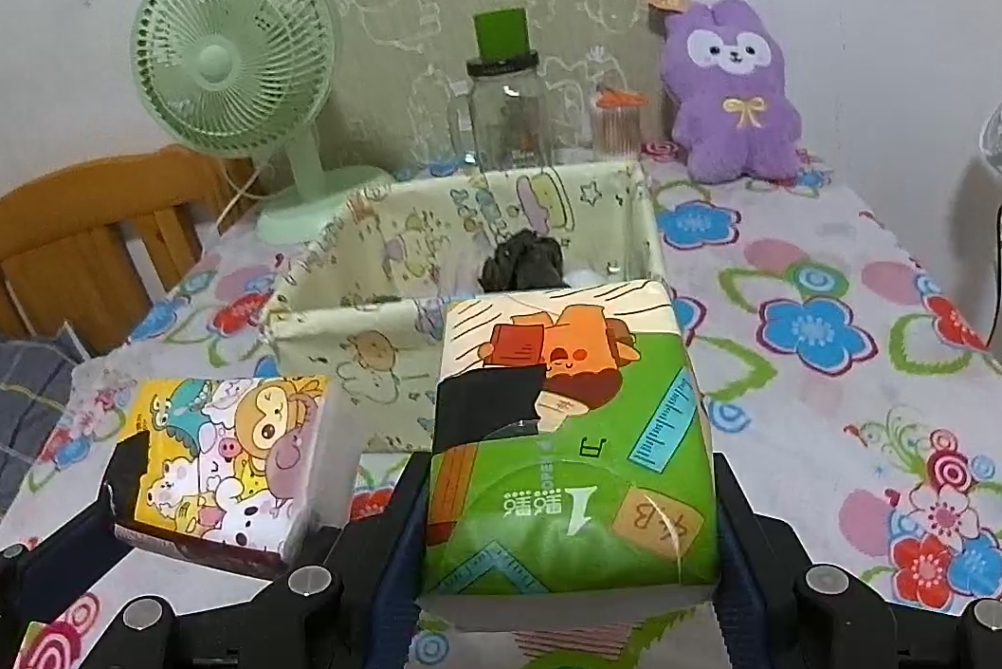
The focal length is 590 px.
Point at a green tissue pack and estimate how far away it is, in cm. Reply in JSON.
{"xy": [573, 458], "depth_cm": 10.0}
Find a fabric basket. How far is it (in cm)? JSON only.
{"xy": [379, 351], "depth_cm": 25.7}
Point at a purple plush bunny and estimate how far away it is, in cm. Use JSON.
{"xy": [737, 124], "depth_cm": 53.3}
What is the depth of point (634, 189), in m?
0.336
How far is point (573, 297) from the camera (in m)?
0.129
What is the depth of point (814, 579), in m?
0.074
